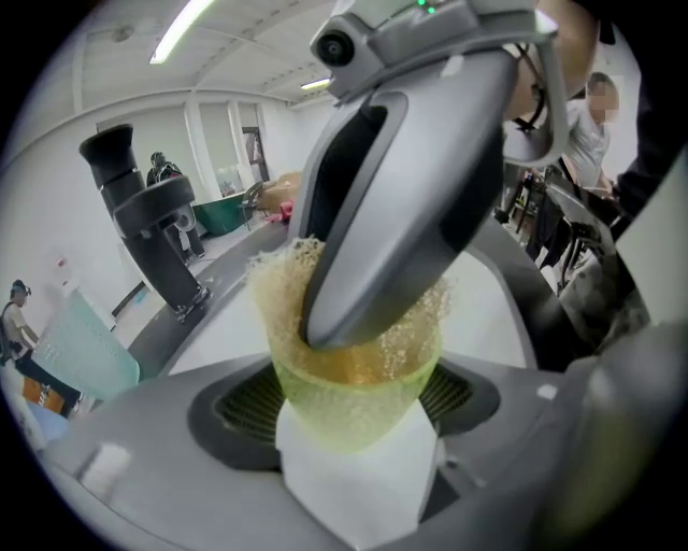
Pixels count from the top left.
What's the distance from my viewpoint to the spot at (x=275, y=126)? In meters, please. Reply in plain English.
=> Maybe 3.10m.
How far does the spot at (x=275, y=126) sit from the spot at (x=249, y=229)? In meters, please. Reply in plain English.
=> Around 3.09m.
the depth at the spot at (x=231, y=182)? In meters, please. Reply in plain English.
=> 2.87m, roughly.
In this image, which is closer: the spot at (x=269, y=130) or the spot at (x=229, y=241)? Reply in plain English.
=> Should be the spot at (x=229, y=241).
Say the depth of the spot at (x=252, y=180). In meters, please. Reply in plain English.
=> 3.20m or so.
